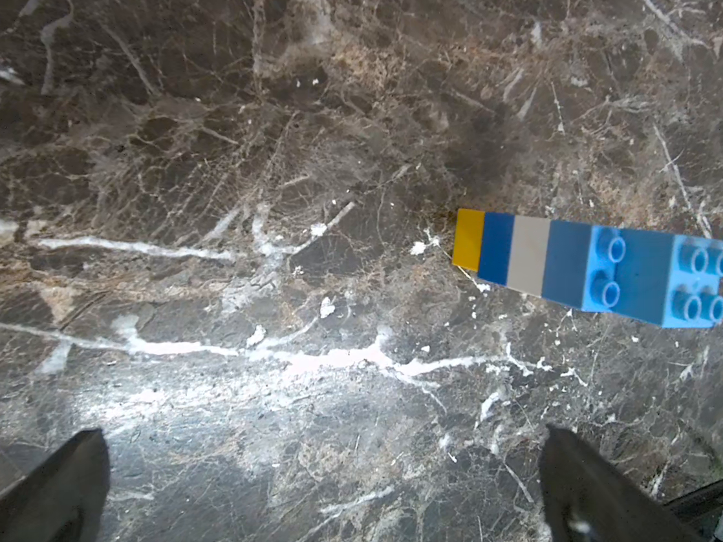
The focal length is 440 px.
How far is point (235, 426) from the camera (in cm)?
21.6
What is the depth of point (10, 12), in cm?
16.7
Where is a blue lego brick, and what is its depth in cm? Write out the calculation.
Pixel: (671, 271)
Edge pixels: (666, 326), (678, 234)
Size in the image = √((678 − 666)² + (326 − 234)²) = 93 px
Real size ≈ 3.1 cm
Depth = focal length × real size / size in the image = 440 × 3.1 / 93 = 14.7 cm
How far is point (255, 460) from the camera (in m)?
0.22
